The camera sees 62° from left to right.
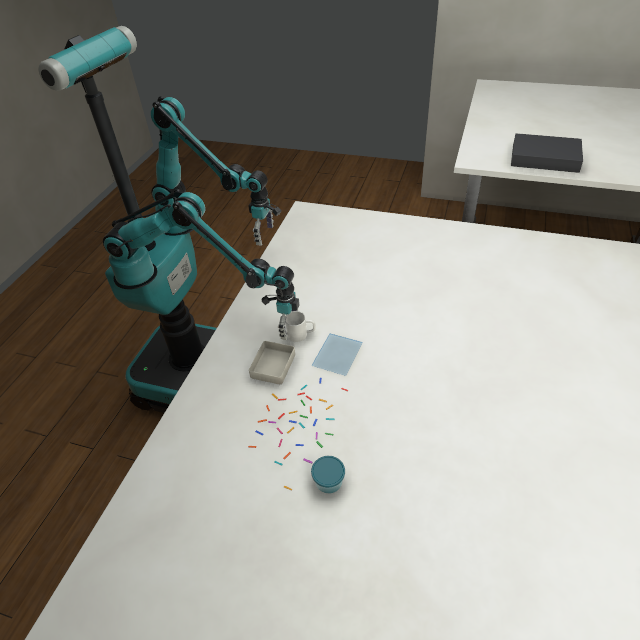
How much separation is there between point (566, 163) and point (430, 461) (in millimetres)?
1547

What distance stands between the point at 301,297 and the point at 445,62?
211.4 centimetres

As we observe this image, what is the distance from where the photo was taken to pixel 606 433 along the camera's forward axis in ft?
5.714

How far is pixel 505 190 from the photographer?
3891mm

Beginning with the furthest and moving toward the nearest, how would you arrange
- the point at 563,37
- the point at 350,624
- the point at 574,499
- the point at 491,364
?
the point at 563,37 → the point at 491,364 → the point at 574,499 → the point at 350,624

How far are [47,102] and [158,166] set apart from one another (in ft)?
7.374

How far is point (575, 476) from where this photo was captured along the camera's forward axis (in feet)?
5.381

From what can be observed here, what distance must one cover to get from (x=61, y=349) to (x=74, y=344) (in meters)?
0.076

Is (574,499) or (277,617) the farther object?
(574,499)

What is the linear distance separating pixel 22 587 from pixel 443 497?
5.870 feet

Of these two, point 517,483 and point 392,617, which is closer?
point 392,617

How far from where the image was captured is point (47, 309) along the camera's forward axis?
341.7cm

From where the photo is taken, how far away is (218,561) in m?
1.512

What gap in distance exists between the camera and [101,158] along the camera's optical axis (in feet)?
14.292

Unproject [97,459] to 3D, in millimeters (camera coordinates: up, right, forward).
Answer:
(-683, -1089, 2604)

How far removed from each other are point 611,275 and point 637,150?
703 millimetres

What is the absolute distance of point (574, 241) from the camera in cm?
247.4

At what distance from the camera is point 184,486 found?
1.684 meters

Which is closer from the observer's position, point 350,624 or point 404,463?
point 350,624

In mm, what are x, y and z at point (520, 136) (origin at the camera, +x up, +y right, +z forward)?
(883, 965, 2560)

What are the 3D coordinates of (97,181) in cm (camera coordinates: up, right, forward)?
(113.5, -182.3, 435.8)

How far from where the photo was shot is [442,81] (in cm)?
350.2

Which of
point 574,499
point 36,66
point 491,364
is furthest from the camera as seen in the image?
point 36,66
